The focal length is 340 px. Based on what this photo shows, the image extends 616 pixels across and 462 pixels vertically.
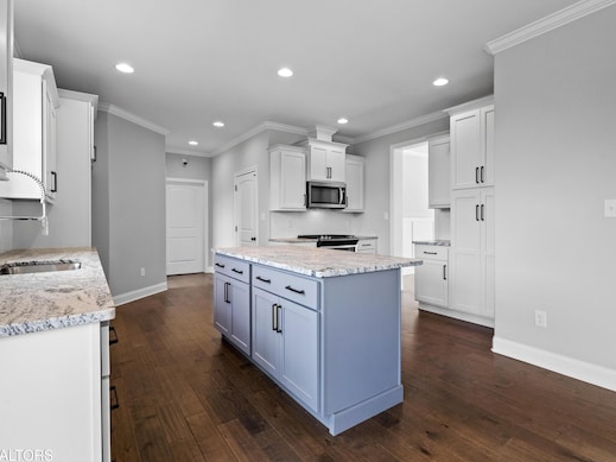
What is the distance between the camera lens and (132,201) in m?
4.82

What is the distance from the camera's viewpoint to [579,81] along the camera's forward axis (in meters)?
2.32

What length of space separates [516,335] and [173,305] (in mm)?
3918

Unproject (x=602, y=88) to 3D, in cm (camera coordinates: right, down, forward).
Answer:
(200, -97, 222)

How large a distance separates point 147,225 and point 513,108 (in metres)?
4.70

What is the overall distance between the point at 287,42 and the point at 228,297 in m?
2.22

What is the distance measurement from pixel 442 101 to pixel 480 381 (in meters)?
3.27

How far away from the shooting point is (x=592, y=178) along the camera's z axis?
89.7 inches

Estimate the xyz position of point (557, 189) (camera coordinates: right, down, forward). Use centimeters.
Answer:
(185, -31, 245)

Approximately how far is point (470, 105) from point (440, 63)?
2.27 ft

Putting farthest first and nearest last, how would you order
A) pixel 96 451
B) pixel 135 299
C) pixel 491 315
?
1. pixel 135 299
2. pixel 491 315
3. pixel 96 451

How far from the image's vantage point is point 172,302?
15.7ft

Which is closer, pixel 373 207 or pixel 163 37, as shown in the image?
pixel 163 37

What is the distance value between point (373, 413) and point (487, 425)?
2.05ft

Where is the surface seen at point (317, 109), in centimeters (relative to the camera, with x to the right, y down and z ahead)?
(14, -162, 458)

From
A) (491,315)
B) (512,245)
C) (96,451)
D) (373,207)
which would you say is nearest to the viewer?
(96,451)

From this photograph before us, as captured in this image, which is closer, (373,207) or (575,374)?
(575,374)

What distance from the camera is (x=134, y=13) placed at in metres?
2.51

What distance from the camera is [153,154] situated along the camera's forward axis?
5.24 m

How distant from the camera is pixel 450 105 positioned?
4.30 m

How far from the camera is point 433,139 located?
4.32 metres

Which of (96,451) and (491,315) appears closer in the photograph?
(96,451)

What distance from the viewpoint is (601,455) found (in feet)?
5.26
